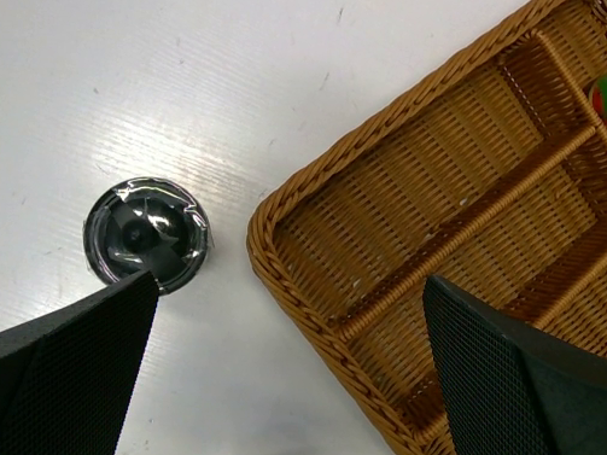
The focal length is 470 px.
The spot at pixel 497,144 to the spot at pixel 573,381, how far (millimeters)? Use a full sentence.
The straight-line distance between the spot at pixel 497,144 and the spot at pixel 573,381 is 352 mm.
the depth at the spot at pixel 402,416 (millimeters)? Use a full sentence.
The depth at the spot at pixel 402,416 is 343 mm.
Who's farther from the camera here, the spot at pixel 293,403 or the spot at pixel 184,205? Use a full sentence.
Between the spot at pixel 293,403 and the spot at pixel 184,205, the more distant from the lens is the spot at pixel 293,403.
How far is the spot at pixel 573,381 from me, looking through this camera (millimeters)? Use a full sentence.
From the lens, the spot at pixel 573,381 is about 68 mm away.
Range to the spot at pixel 258,97 (millimeters)? Use a full sentence.
The spot at pixel 258,97 appears at a camera distance of 355 mm.
Which of the spot at pixel 83,292 and the spot at pixel 497,144 is the camera farther from? Use a full sentence.
For the spot at pixel 83,292 versus the spot at pixel 497,144, the deeper object is the spot at pixel 497,144.
